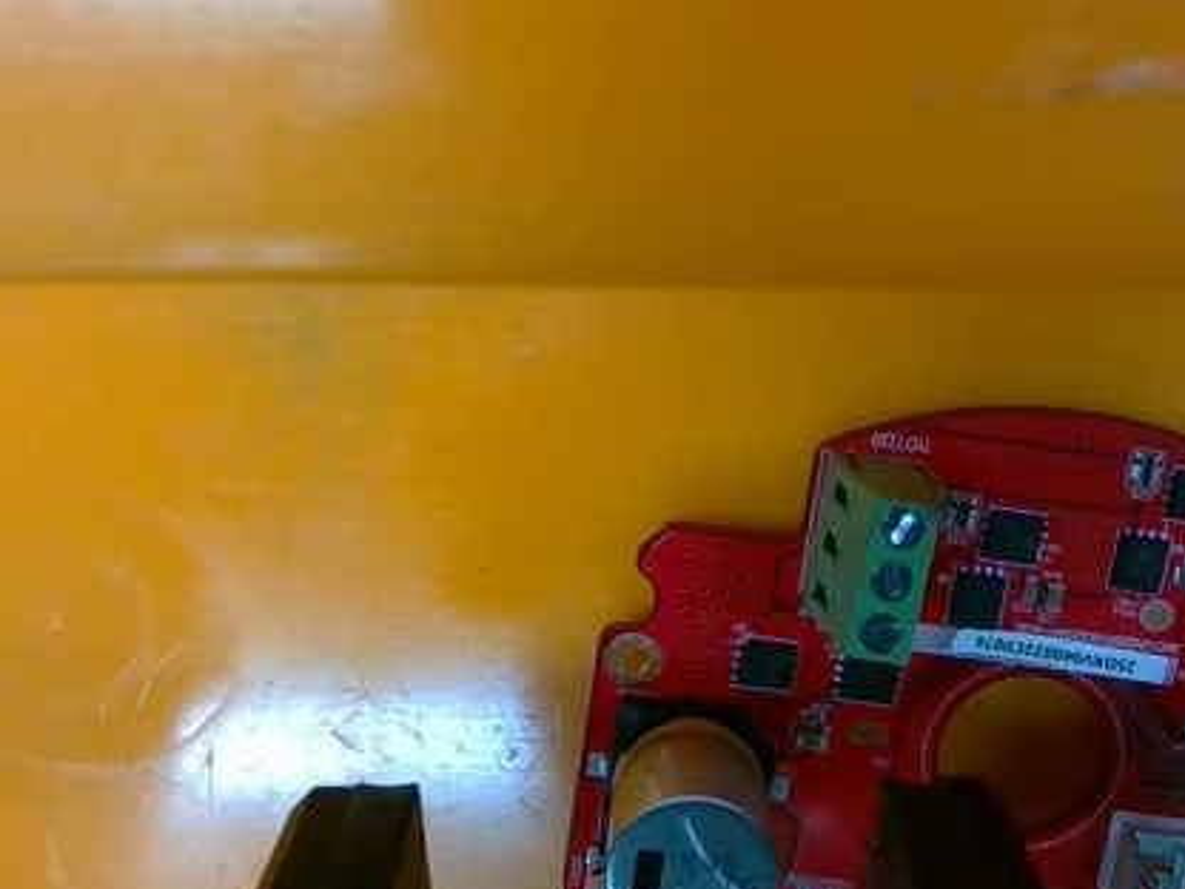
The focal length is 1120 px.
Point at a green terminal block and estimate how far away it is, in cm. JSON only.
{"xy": [870, 539], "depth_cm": 9.9}
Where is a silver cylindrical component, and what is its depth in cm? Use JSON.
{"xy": [690, 844], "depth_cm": 10.1}
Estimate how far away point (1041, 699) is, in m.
0.118
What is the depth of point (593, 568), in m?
0.120
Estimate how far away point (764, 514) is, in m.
0.117
